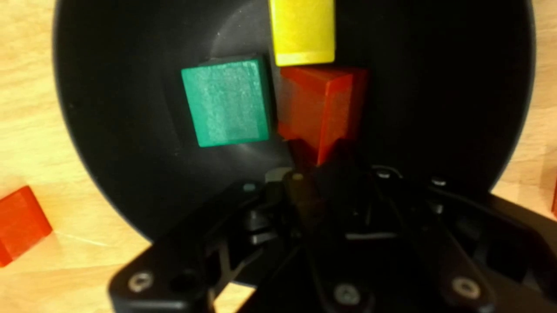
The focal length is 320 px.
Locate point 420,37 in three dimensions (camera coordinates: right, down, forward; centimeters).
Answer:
(6.8, -5.9, 15.6)

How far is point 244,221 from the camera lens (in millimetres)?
110

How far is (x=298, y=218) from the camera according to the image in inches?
3.65

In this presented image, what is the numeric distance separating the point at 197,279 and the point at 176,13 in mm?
138

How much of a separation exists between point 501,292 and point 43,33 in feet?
0.82

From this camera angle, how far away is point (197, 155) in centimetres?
19.3

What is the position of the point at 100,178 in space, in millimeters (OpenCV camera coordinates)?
(-82, 9, 147)

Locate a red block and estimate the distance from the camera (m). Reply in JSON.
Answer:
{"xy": [317, 108], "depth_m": 0.150}

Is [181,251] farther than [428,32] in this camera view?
No

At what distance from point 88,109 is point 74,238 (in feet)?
0.48

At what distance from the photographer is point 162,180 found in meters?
0.17

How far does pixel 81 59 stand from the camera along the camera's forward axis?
0.14 meters

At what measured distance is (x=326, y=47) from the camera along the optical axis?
0.15m

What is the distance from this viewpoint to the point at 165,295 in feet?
0.24

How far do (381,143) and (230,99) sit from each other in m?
0.09

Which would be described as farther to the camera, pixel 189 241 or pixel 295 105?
pixel 295 105

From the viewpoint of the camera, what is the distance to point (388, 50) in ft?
0.55

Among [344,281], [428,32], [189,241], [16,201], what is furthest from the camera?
[16,201]
